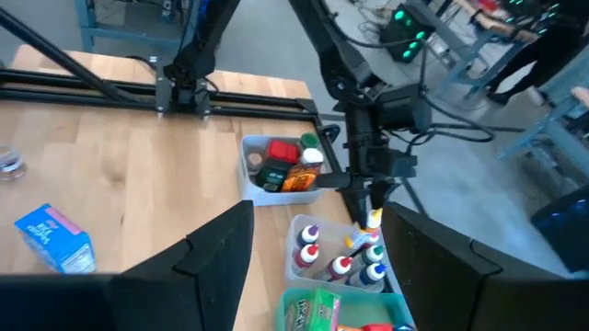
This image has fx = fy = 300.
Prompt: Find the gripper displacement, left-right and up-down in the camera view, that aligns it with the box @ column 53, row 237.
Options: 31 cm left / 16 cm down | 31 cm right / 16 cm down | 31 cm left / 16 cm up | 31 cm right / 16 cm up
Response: 31 cm left / 16 cm down

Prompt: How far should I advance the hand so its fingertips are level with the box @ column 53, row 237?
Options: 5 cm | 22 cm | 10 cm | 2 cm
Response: 22 cm

